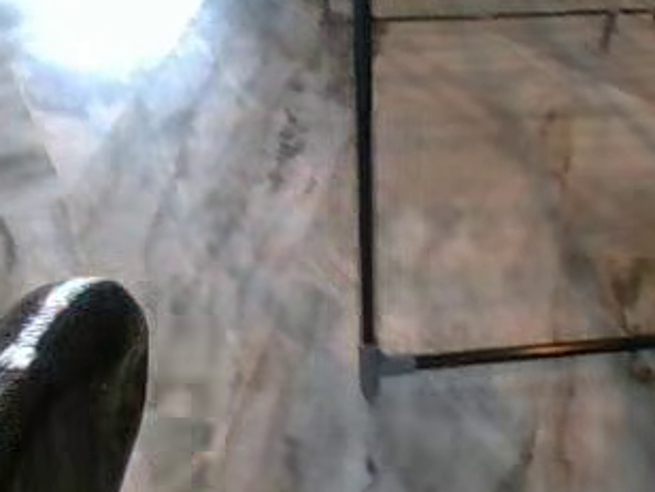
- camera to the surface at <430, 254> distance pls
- 39.6 inches
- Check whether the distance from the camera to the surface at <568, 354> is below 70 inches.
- yes
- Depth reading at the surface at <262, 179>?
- 42.8 inches
